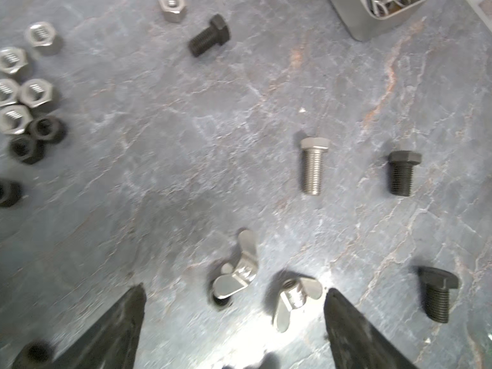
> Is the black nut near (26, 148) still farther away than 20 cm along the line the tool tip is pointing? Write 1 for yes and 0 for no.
0
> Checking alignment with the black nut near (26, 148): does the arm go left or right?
In this image, the black nut near (26, 148) sits on the gripper's left.
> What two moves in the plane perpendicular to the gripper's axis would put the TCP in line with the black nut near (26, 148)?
The alignment correction needed for the black nut near (26, 148) in gripper coordinates is 17.4 cm to the left and 2.5 cm up.
